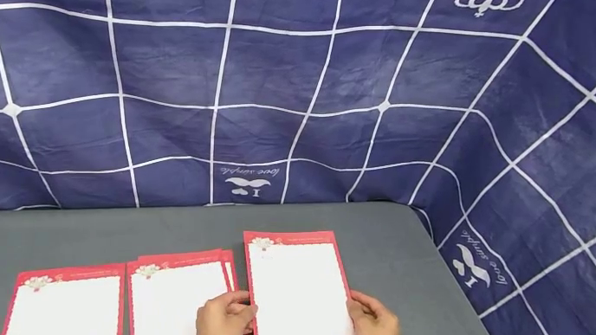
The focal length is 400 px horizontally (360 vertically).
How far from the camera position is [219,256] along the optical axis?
0.740 metres

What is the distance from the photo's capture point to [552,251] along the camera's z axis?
61.1cm

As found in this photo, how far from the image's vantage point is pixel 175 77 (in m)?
0.557

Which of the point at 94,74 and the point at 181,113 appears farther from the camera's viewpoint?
the point at 181,113

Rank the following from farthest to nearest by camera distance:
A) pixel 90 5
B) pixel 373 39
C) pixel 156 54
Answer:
1. pixel 373 39
2. pixel 156 54
3. pixel 90 5

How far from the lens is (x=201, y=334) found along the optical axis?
53.7 cm

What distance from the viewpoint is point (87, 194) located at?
0.706 m

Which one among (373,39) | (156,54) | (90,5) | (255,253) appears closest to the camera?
(90,5)

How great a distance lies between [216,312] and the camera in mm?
554

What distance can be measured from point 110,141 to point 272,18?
352 mm

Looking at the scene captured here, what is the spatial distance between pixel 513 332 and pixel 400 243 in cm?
24.2

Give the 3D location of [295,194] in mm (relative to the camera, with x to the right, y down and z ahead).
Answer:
(-8, 62, 858)

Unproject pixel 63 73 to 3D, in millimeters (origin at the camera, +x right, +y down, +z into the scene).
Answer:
(-336, -149, 529)

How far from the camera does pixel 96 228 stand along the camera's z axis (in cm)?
73.2

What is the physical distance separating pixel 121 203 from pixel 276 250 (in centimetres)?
32.1

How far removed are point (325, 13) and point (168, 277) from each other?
535 millimetres

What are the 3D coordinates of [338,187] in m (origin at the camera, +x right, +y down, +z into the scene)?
(0.083, 0.046, 0.876)

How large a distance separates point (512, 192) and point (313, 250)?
0.333 metres

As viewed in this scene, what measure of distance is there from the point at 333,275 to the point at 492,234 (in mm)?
272

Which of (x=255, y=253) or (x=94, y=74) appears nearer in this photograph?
(x=94, y=74)

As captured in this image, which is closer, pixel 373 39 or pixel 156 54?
pixel 156 54

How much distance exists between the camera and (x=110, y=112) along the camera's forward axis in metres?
0.615

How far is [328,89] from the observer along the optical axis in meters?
0.624
